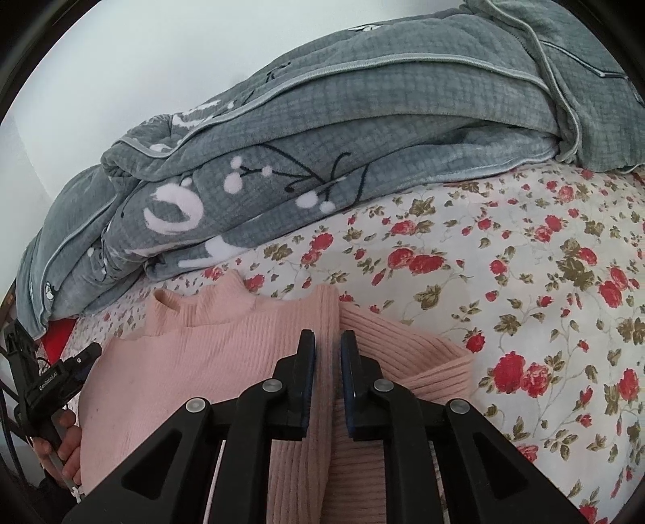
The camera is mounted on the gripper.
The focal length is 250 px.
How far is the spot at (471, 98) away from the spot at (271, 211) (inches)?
8.9
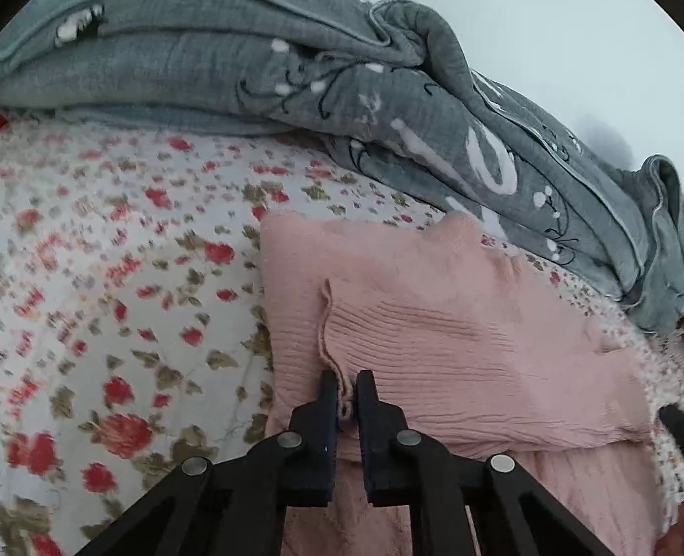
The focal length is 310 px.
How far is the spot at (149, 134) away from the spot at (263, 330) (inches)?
11.4
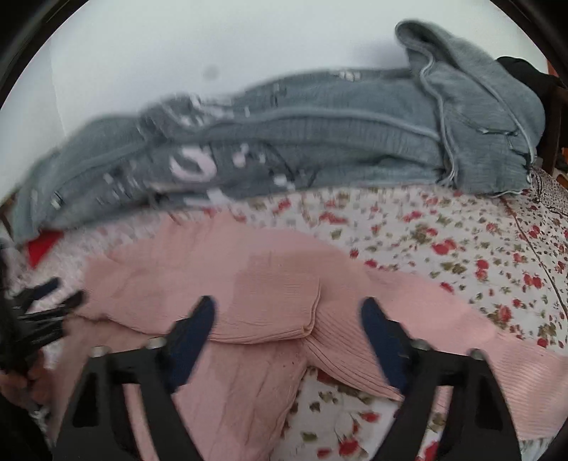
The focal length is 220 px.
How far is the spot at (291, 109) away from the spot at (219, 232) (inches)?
9.0
